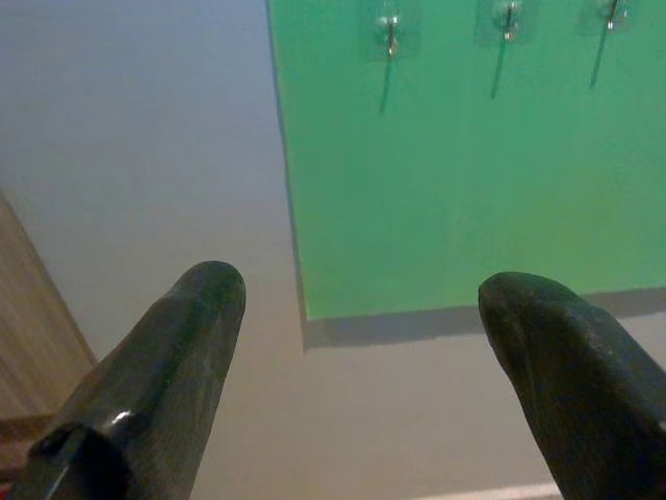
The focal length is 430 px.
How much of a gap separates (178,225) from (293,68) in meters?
0.19

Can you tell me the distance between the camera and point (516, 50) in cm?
34.7

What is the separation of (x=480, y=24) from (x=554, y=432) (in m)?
0.34

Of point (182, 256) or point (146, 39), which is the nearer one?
point (146, 39)

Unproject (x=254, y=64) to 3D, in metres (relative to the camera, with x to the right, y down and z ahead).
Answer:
(-0.066, -0.152, 0.338)

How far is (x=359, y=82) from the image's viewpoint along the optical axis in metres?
0.35

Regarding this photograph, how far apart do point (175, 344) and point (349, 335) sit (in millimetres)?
485

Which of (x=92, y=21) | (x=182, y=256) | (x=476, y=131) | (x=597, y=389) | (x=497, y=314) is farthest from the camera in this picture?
(x=182, y=256)

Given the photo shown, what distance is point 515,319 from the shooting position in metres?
0.09

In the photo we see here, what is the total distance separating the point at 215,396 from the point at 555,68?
15.50 inches

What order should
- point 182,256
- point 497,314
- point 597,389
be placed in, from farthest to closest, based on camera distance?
point 182,256 > point 497,314 > point 597,389

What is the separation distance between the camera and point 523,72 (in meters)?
0.36

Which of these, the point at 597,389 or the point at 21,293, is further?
the point at 21,293

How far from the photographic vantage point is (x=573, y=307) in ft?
0.24

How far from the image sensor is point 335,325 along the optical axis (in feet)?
1.73

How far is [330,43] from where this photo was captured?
1.071 ft

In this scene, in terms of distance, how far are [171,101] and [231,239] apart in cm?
14.4

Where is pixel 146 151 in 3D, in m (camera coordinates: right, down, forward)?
(-0.170, -0.091, 0.376)

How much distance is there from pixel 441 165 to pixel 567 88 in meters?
0.13

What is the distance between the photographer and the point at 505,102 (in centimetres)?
37.0

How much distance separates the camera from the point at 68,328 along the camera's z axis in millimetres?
496

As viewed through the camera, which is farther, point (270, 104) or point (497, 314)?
point (270, 104)

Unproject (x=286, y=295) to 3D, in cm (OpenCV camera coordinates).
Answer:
(-5.8, 4.9, 48.9)
